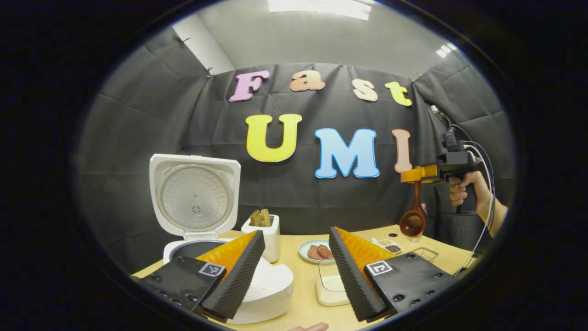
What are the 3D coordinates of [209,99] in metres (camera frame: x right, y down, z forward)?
(-0.659, -0.606, 0.890)

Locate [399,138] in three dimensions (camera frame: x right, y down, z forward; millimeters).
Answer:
(672, -212, 741)

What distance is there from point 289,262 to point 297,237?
26.8 cm

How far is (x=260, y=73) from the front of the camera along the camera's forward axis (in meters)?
0.920

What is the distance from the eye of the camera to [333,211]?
2.580 ft

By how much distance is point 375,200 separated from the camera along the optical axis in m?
0.767

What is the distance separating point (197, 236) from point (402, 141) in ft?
3.720

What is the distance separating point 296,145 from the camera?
831 millimetres

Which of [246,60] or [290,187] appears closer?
[290,187]

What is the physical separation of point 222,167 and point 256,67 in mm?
1151

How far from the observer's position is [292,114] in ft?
2.806

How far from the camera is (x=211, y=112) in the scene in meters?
0.871

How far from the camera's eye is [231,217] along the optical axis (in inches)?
15.38

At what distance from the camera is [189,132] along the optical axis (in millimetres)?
839

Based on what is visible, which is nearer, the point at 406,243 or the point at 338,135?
the point at 406,243

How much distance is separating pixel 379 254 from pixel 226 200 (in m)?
0.397

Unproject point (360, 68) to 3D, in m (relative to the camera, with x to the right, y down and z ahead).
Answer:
(0.565, -0.960, 0.871)

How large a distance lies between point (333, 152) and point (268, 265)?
0.706 metres

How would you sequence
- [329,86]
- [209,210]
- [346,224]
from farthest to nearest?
1. [329,86]
2. [346,224]
3. [209,210]

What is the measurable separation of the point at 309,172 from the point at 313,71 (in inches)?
35.00

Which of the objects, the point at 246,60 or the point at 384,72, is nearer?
the point at 384,72

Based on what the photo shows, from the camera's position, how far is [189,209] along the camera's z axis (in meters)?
0.301

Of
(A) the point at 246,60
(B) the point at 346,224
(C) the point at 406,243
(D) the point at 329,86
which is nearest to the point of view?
(C) the point at 406,243
